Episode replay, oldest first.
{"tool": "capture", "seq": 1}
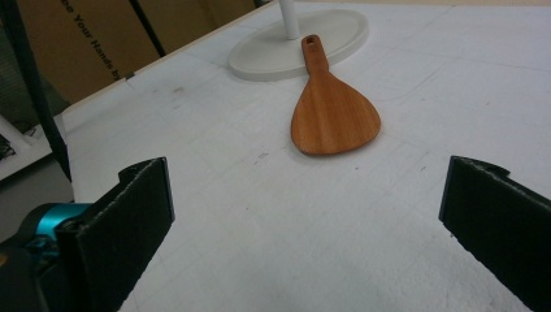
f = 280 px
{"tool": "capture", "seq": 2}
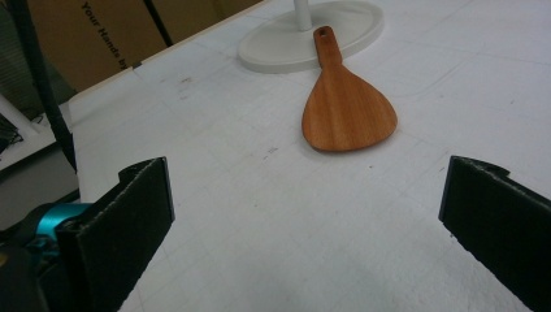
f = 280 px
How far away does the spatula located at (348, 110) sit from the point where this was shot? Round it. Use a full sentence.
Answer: The camera depth at the spatula located at (348, 110) is 0.24 m.
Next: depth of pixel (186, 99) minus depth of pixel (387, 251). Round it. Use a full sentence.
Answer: The difference in camera distance, pixel (186, 99) minus pixel (387, 251), is 0.21 m.
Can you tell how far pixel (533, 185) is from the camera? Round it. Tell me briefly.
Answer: Pixel (533, 185) sits 0.16 m from the camera.
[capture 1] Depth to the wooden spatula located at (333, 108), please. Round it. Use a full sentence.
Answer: Looking through the camera, the wooden spatula located at (333, 108) is about 0.26 m away.
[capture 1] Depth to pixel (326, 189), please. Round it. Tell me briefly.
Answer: Pixel (326, 189) has a depth from the camera of 0.20 m.
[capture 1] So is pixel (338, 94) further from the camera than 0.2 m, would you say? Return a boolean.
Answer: true
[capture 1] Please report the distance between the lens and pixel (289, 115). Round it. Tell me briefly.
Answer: The distance from the camera to pixel (289, 115) is 0.28 m.
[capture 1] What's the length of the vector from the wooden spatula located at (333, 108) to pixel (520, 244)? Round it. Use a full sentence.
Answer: The 3D distance between the wooden spatula located at (333, 108) and pixel (520, 244) comes to 0.20 m.
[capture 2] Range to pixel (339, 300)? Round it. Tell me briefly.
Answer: Pixel (339, 300) appears at a camera distance of 0.14 m.
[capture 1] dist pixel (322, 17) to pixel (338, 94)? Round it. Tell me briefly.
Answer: The distance from pixel (322, 17) to pixel (338, 94) is 0.24 m.
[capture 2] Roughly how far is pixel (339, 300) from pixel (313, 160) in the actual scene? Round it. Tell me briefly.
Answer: The 3D distance between pixel (339, 300) and pixel (313, 160) comes to 0.10 m.
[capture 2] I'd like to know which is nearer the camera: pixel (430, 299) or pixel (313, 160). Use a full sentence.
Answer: Between pixel (430, 299) and pixel (313, 160), the one more in the foreground is pixel (430, 299).
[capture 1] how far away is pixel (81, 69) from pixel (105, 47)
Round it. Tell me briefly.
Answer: From pixel (105, 47) to pixel (81, 69) it is 0.20 m.
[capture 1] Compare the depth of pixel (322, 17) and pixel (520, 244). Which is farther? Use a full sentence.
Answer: Measured from the camera, the farther of pixel (322, 17) and pixel (520, 244) is pixel (322, 17).
